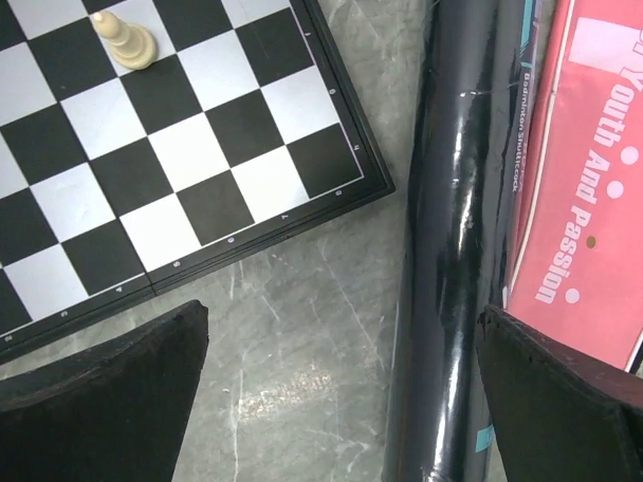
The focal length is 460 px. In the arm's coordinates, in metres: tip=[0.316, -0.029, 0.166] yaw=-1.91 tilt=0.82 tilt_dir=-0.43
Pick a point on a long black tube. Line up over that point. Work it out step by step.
Long black tube: at (478, 60)
Going straight down, the gripper lands at: (329, 266)
Offset right in the picture ~ 0.076 m
Offset up in the picture ~ 0.114 m
Picture right, in the arm's axes = (cos(yaw), sin(yaw)) = (cos(-1.91), sin(-1.91)) = (-0.333, -0.943)
Picture up, in the arm's axes = (-sin(yaw), cos(yaw)) = (0.943, -0.333)
Move = offset right * picture right + offset up * picture up = 0.076 * (-0.333, -0.943) + 0.114 * (0.943, -0.333) = (0.082, -0.110) m
New position = tip + move = (0.316, -0.029) + (0.082, -0.110) = (0.398, -0.139) m
Length of the move = sqrt(0.082**2 + (-0.110)**2) = 0.137 m
Lined up before moving (within 0.02 m)? 0.137 >= 0.02, so no
